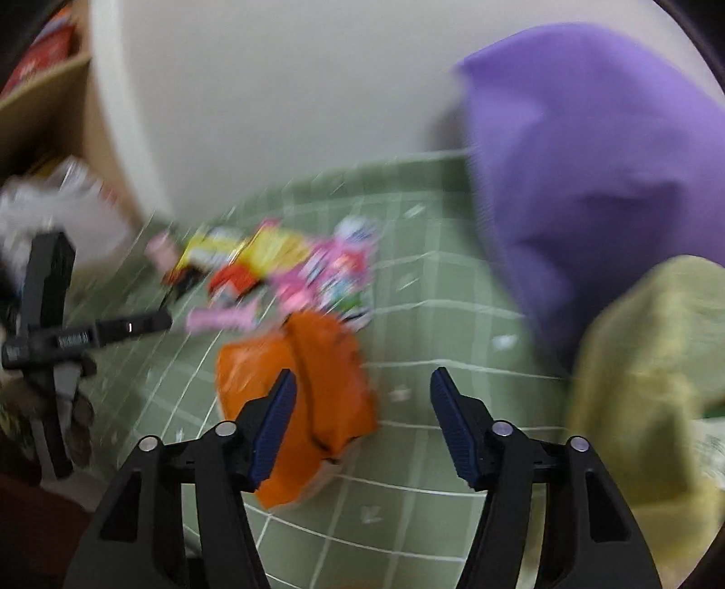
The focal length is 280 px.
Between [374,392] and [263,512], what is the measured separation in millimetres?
140

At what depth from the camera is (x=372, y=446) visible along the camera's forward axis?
0.196 metres

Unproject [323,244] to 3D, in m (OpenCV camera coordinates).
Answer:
(-0.044, -0.067, 0.308)

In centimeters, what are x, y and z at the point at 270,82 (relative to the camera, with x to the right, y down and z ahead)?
(-11.5, -27.3, 25.2)

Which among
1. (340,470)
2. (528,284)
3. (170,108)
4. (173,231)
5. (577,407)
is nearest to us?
(577,407)

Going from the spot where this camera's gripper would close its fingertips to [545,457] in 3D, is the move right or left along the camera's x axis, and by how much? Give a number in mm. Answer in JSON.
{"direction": "right", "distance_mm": 55}

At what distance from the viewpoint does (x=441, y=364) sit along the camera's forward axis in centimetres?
21.3

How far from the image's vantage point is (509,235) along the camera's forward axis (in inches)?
8.73

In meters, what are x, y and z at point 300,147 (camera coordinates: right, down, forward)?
(-0.081, -0.202, 0.316)

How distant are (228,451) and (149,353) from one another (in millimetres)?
331

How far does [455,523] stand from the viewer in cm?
14.5

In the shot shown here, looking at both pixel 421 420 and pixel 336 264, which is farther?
pixel 336 264

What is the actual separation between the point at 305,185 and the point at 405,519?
0.372m

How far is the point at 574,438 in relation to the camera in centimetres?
6.3

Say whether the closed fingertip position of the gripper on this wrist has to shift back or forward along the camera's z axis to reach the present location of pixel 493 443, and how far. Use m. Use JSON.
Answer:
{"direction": "back", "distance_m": 0.059}

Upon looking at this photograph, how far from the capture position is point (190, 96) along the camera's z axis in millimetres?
268

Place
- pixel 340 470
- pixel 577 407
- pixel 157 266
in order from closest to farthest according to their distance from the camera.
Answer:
pixel 577 407
pixel 340 470
pixel 157 266

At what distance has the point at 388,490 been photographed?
0.171m

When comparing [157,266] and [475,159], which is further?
[157,266]

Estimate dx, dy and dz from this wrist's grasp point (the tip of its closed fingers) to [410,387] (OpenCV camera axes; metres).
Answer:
(0.038, 0.032, 0.093)

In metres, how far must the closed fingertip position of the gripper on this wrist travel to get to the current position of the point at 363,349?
0.130

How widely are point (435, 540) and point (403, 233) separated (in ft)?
0.930

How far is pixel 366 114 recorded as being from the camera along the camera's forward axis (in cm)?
26.9

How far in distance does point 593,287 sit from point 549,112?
0.563 feet

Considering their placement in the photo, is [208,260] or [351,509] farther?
[208,260]

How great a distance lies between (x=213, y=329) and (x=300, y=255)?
0.139 metres

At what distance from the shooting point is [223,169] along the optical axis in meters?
0.357
